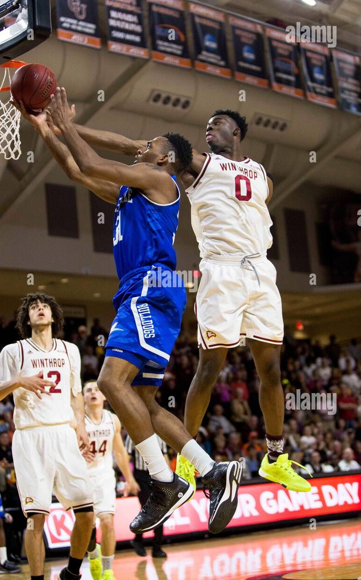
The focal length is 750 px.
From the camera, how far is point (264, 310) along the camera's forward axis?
5.24 m

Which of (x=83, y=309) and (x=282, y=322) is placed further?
(x=83, y=309)

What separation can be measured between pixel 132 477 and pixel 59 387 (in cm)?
266

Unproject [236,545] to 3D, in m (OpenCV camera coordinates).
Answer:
(0.78, 3.54, 10.33)

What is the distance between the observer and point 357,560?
758 cm

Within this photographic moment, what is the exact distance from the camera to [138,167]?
4.63 m

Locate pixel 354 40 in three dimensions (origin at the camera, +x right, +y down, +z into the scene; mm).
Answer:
(4209, -6024, 18254)

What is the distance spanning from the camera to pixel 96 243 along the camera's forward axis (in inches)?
747

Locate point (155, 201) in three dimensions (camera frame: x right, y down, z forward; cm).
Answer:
(-16, -56, 472)

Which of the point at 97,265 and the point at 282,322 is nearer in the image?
the point at 282,322

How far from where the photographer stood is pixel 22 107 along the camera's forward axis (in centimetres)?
462

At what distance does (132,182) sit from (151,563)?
608 cm

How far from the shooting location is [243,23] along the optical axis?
51.8ft

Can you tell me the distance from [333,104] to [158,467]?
14083 millimetres

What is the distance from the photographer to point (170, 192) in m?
4.77

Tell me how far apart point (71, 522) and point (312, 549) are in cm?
345

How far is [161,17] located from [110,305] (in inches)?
441

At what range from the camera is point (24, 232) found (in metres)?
17.9

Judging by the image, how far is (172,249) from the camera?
15.8 feet

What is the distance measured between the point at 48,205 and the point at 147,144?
44.7 feet

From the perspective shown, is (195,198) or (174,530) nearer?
(195,198)

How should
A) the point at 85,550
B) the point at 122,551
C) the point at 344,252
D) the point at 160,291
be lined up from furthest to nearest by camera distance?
the point at 344,252 > the point at 122,551 > the point at 85,550 > the point at 160,291

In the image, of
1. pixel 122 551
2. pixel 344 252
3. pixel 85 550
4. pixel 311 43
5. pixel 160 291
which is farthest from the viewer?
pixel 344 252
